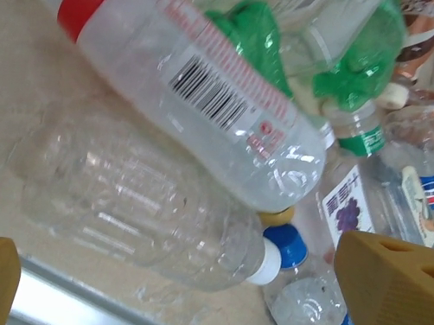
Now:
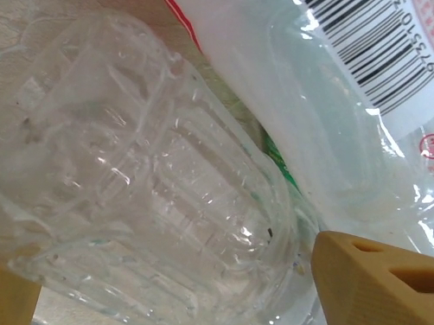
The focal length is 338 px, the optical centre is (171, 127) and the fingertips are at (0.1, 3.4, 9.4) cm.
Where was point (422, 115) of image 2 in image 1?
[245, 127]
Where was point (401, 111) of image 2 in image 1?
[234, 128]
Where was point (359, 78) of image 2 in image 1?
[209, 117]
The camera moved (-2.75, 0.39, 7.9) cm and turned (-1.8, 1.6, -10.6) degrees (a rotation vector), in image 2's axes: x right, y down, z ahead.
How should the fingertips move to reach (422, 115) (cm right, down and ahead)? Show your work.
Same point in image 1: (245, 127)
Lens distortion: small
Without the rotation = (245, 127) rotated by (1.8, -1.6, 10.6) degrees = (235, 129)
Disparity in x = 235 − 422 = -187 px
Pixels from centre = 235 − 171 = 64 px
Depth = (focal length × move right − pixels from centre × move ahead) ÷ disparity = (338 × (-2.75) − 64 × 7.9) ÷ (-187) = (-929.5 − 505.6) ÷ (-187) = -1435.1 ÷ (-187) = 7.7 cm
Right of the camera = (x − centre x) × depth ÷ focal length = (422 − 171) × 7.7 ÷ 338 = 5.7 cm
Down from the camera = (y − centre y) × depth ÷ focal length = (115 − 127) × 7.7 ÷ 338 = -0.3 cm
From the fingertips = (right, down, depth) − fingertips = (5.7, -0.3, 7.7) − (0.1, 3.4, 9.4) = (5.6, -3.7, -1.7) cm
Between the fingers? no
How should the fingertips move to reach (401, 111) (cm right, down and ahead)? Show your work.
Same point in image 1: (234, 128)
Lens distortion: small
Without the rotation = (234, 128) rotated by (1.8, -1.6, 10.6) degrees = (224, 128)
Disparity in x = 224 − 401 = -177 px
Pixels from centre = 224 − 171 = 53 px
Depth = (focal length × move right − pixels from centre × move ahead) ÷ disparity = (338 × (-2.75) − 53 × 7.9) ÷ (-177) = (-929.5 − 418.7) ÷ (-177) = -1348.2 ÷ (-177) = 7.6 cm
Right of the camera = (x − centre x) × depth ÷ focal length = (401 − 171) × 7.6 ÷ 338 = 5.2 cm
Down from the camera = (y − centre y) × depth ÷ focal length = (111 − 127) × 7.6 ÷ 338 = -0.4 cm
From the fingertips = (right, down, depth) − fingertips = (5.2, -0.4, 7.6) − (0.1, 3.4, 9.4) = (5.1, -3.8, -1.8) cm
Between the fingers? no
